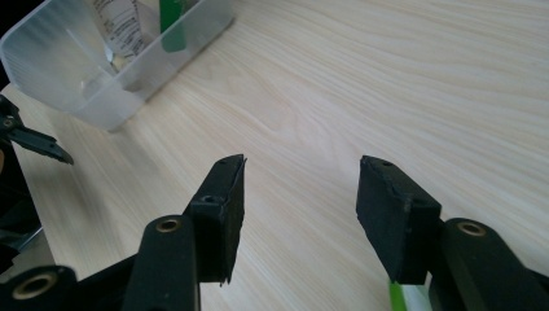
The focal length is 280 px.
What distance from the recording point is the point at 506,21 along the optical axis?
0.751 feet

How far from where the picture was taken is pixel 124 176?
291 mm

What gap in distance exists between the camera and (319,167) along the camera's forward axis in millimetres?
225

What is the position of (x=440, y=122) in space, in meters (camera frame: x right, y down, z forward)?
(0.124, -0.025, 0.209)

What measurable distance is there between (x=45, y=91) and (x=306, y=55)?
28.7 centimetres

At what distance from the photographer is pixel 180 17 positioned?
0.967 ft

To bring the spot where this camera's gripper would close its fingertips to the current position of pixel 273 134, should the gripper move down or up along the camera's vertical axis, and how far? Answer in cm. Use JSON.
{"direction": "up", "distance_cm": 2.6}

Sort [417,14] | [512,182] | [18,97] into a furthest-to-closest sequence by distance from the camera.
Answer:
[18,97] > [417,14] > [512,182]

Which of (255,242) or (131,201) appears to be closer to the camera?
(255,242)

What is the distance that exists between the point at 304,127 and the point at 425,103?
0.097 m

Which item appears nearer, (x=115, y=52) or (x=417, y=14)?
(x=417, y=14)

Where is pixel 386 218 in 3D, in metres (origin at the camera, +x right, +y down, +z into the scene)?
(0.032, 0.018, 0.079)

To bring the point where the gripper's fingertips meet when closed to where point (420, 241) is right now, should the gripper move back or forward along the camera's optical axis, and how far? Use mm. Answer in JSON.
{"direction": "back", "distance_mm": 42}

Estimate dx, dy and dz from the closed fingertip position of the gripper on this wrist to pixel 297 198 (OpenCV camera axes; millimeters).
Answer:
(9, 27, 106)

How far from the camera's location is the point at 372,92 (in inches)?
9.46

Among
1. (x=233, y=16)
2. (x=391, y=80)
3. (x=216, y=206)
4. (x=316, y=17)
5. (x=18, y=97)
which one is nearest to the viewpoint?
(x=216, y=206)

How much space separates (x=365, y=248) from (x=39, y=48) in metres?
0.420

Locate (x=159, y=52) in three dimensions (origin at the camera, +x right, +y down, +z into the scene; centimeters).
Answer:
(-12.3, -11.1, 30.2)

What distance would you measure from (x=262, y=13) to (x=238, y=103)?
0.134 meters

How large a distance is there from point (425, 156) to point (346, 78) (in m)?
0.099

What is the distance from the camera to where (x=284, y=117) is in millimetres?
259

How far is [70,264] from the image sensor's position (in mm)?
261

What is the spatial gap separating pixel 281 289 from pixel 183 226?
0.149m

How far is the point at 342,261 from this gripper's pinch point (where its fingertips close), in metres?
0.106

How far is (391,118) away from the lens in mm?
224

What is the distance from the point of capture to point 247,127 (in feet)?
0.877

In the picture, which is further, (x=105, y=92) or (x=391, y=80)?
(x=105, y=92)
